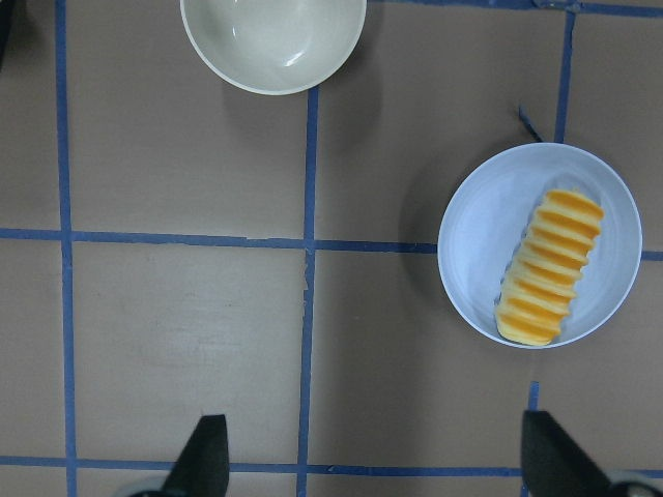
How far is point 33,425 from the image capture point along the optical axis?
1.633ft

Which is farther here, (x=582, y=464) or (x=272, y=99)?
(x=272, y=99)

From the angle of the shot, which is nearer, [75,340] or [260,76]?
[260,76]

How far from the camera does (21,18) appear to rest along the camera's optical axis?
45.3 cm

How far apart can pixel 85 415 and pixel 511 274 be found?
45.8cm

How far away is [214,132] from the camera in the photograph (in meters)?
0.470

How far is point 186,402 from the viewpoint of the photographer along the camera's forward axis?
1.642 ft

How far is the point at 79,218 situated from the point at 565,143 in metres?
0.491

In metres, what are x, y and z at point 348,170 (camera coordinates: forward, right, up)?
(0.478, 0.014, 0.080)

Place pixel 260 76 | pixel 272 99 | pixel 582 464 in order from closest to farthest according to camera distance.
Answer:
pixel 582 464 < pixel 260 76 < pixel 272 99

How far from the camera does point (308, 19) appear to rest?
45.1 centimetres

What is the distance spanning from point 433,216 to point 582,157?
0.494ft

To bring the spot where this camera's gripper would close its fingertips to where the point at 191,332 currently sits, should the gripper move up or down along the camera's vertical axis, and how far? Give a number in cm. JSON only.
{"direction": "down", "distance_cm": 2.7}

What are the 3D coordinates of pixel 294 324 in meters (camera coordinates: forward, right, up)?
(0.494, -0.041, -0.076)

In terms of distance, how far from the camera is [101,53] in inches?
18.08

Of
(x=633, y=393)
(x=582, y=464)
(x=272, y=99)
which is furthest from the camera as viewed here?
(x=633, y=393)

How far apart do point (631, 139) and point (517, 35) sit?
0.513ft

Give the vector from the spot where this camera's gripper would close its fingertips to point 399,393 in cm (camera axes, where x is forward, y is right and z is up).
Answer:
(34.6, 5.6, -9.4)

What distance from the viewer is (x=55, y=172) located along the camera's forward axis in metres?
0.470

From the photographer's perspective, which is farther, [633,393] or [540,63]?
[633,393]

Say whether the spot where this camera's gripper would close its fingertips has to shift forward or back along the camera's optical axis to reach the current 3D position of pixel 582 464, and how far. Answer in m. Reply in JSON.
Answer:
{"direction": "back", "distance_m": 0.047}

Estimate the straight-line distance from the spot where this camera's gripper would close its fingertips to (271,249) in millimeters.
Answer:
338

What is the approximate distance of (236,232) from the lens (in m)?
0.482

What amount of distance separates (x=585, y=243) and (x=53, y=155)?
20.34 inches

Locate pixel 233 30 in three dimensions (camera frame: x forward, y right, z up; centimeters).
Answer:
(44.6, -9.3, 20.5)

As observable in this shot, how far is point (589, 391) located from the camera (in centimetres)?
51.2

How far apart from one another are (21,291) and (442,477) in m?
0.478
